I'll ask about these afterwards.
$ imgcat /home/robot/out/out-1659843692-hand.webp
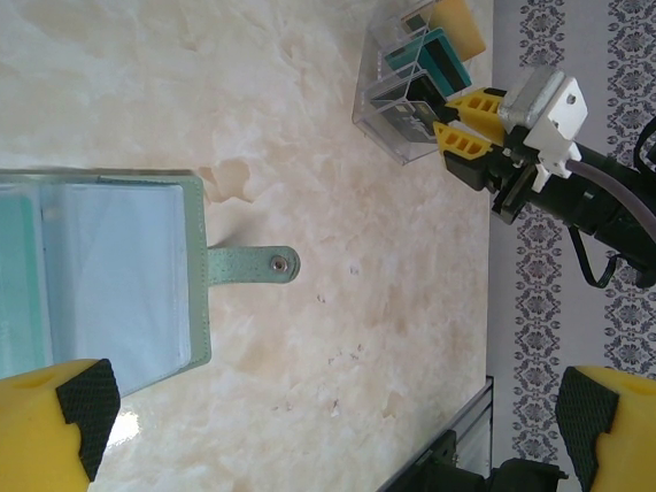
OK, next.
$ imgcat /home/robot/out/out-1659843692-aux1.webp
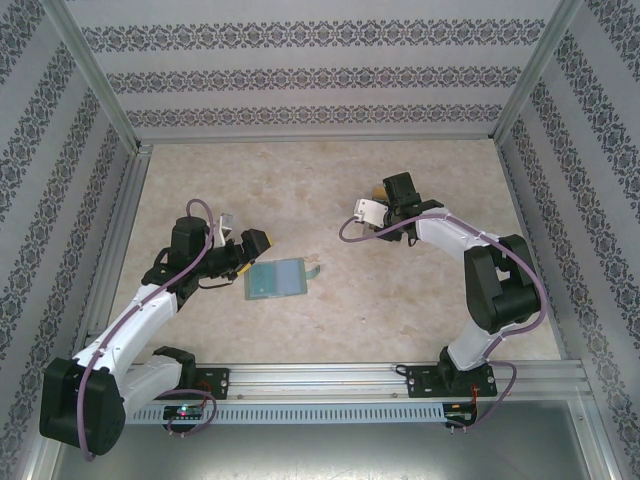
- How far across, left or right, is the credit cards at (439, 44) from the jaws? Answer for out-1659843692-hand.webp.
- 88 mm right
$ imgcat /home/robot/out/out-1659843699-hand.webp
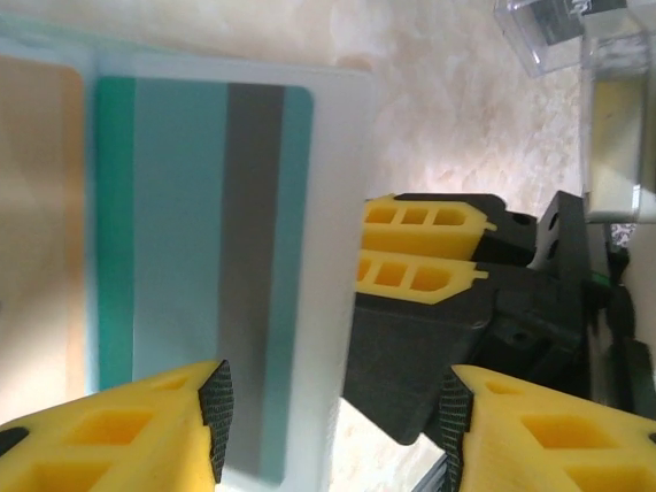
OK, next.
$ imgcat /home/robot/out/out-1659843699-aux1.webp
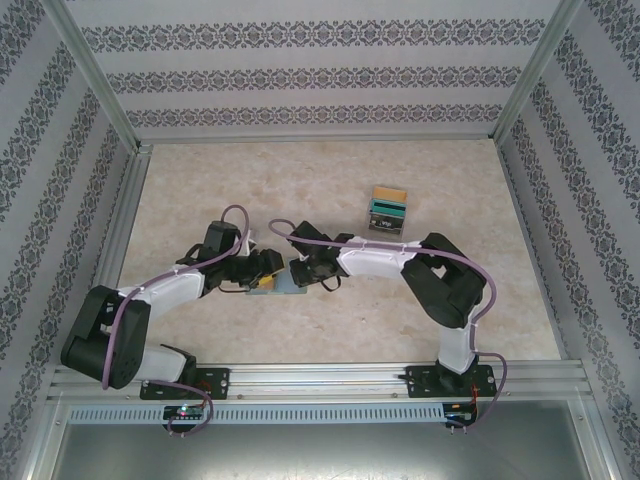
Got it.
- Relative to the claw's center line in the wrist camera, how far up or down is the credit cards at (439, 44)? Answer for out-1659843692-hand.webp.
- 38 mm up
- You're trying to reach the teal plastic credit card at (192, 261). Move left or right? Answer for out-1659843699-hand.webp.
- Left
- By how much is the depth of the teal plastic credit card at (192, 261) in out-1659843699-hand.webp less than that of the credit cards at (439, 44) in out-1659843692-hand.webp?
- 287 mm
